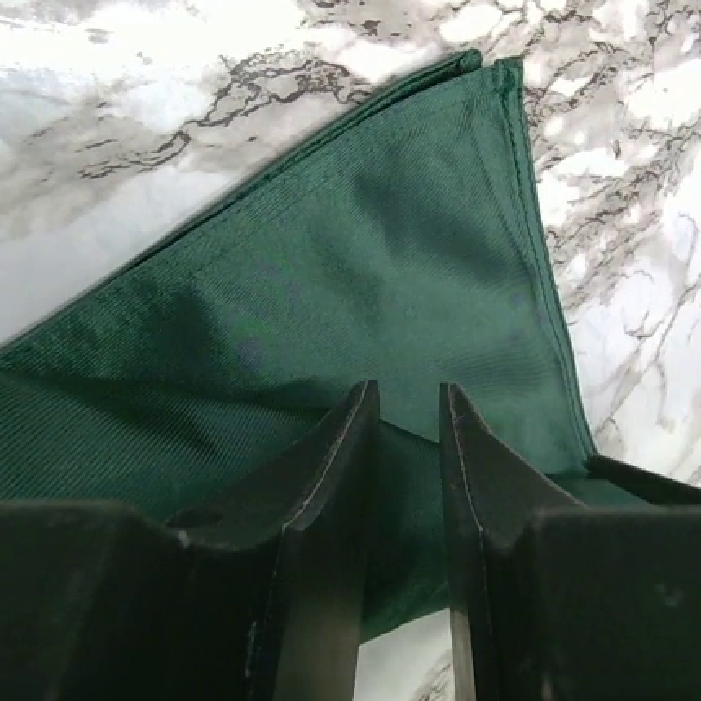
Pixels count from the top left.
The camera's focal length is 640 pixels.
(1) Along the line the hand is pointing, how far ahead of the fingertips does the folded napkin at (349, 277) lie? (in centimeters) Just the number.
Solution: 2.6
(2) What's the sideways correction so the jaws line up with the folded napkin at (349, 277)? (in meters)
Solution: left 0.014
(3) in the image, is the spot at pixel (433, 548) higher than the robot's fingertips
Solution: no
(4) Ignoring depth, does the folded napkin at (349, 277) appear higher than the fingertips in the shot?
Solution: yes
